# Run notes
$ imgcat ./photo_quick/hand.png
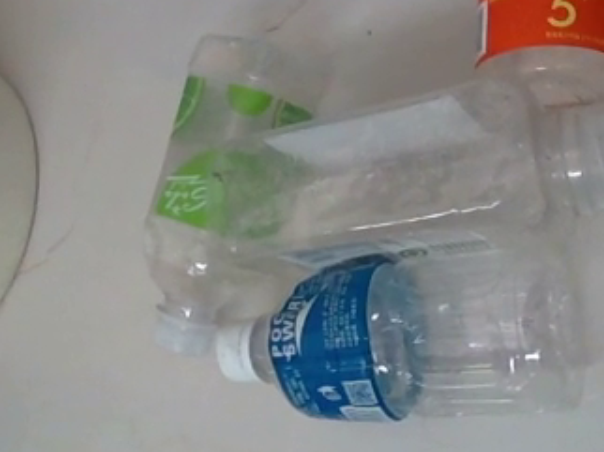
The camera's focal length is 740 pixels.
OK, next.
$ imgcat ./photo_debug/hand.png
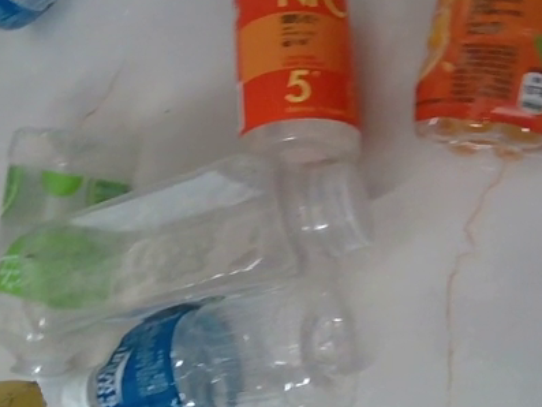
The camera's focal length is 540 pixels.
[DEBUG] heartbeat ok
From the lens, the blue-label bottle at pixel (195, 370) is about 10 in away.
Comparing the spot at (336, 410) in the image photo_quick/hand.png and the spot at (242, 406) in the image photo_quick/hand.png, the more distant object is the spot at (242, 406) in the image photo_quick/hand.png.
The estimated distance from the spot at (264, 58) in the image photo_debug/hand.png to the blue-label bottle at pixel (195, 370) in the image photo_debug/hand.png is 6 in.
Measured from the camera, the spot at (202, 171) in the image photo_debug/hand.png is 9 in away.
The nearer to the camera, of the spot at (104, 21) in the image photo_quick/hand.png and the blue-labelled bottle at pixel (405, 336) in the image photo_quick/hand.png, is the blue-labelled bottle at pixel (405, 336) in the image photo_quick/hand.png.
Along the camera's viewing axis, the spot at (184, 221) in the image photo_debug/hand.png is 9 in out.
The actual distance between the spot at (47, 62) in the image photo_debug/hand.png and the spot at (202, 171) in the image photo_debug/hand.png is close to 9 in.
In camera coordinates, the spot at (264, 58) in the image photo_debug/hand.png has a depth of 10 in.
